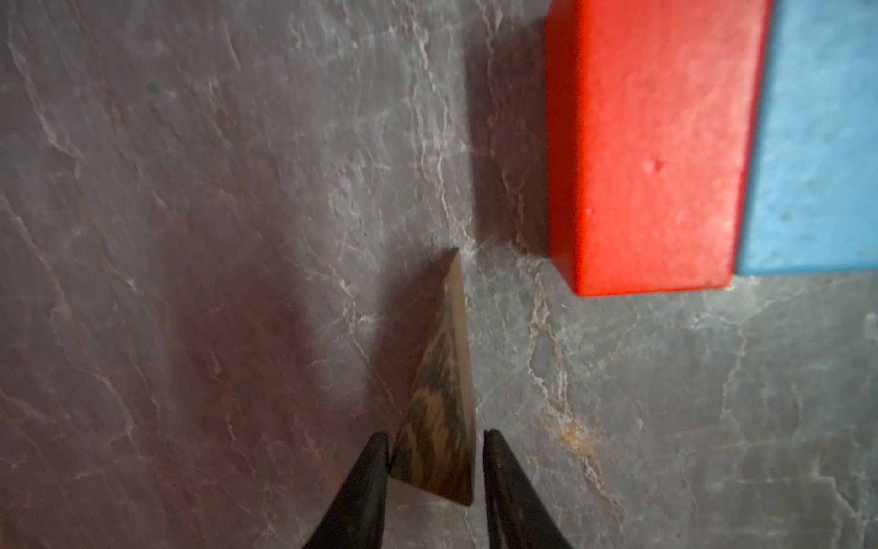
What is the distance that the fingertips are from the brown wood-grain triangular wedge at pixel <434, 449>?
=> Estimated at 1.5 centimeters.
